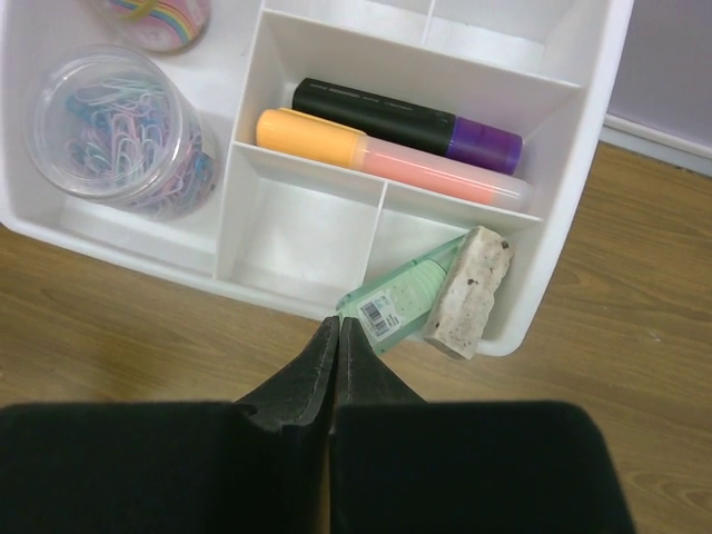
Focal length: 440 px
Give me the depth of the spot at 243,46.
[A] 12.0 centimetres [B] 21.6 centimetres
B
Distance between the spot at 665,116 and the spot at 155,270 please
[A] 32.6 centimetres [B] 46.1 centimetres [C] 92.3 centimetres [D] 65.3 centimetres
B
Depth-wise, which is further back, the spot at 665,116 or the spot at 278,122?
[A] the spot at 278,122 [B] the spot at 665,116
B
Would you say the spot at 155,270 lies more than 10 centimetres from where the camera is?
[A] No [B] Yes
B
